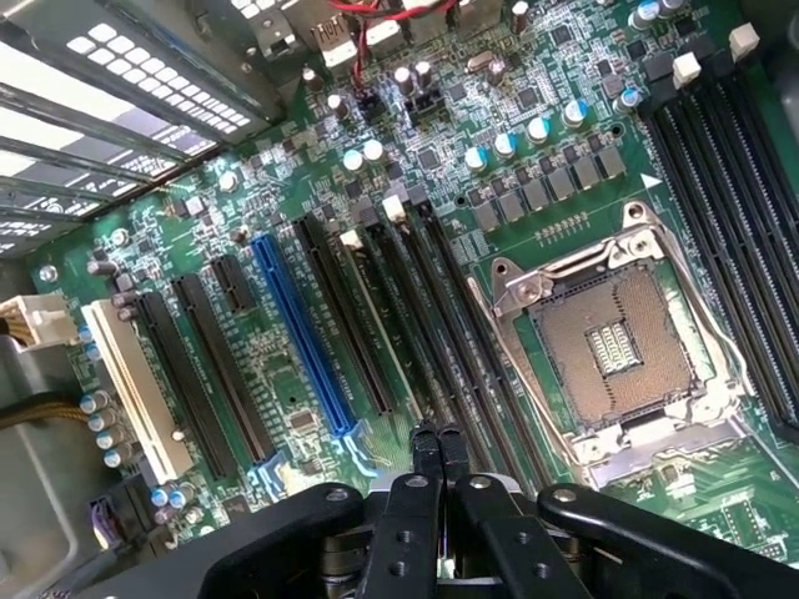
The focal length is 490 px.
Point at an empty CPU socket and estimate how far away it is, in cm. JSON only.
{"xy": [618, 350], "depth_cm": 19.7}
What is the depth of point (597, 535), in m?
0.093
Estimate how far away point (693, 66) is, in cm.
16.9
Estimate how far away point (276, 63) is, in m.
0.196
